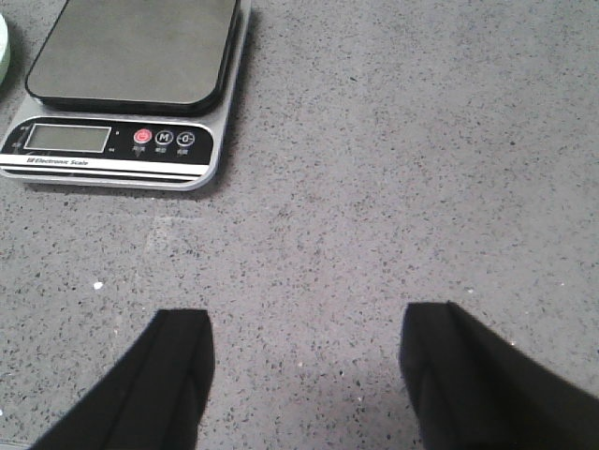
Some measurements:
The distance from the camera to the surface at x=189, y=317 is 10.3 centimetres.
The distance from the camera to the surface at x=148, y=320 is 26.8 centimetres.
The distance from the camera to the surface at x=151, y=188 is 29.5 centimetres.
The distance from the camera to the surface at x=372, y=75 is 36.8 centimetres.
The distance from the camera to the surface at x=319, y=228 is 29.7 centimetres.
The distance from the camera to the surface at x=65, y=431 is 6.9 centimetres.
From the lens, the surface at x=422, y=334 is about 9.7 centimetres away.
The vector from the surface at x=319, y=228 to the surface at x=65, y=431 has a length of 23.4 centimetres.
